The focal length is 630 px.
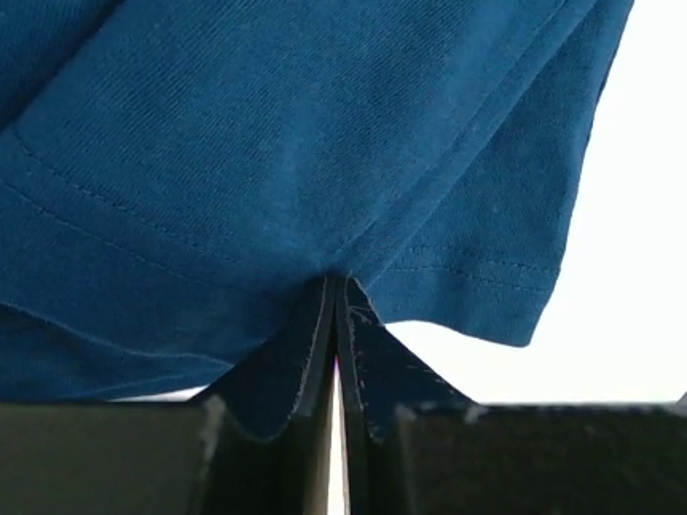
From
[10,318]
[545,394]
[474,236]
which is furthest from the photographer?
[545,394]

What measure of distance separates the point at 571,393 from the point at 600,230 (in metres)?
0.088

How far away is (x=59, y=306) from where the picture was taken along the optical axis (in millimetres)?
107

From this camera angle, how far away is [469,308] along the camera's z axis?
0.578ft

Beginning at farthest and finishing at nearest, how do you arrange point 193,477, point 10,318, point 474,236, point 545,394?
point 545,394 > point 474,236 > point 10,318 > point 193,477

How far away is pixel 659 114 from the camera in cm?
18.4

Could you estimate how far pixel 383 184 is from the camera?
12.5cm

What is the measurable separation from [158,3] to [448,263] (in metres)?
0.106

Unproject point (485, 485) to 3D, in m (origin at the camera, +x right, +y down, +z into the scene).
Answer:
(0.007, 0.011, 0.032)

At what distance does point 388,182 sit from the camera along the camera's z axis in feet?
0.412

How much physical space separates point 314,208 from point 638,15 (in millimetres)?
103

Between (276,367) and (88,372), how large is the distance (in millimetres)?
59

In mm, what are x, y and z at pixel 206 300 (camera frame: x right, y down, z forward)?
(-27, 8, 123)

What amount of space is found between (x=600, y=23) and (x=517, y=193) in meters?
0.044

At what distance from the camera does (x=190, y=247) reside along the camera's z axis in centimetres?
11.1

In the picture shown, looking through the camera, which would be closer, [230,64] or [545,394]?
[230,64]

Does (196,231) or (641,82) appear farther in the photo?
(641,82)

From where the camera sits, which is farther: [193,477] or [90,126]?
[90,126]

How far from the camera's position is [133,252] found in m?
0.107

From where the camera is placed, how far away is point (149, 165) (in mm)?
98

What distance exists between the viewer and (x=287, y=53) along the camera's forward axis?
0.325 feet

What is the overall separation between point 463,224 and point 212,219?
0.076 meters

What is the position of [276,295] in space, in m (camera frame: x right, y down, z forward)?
(-0.014, 0.008, 0.133)
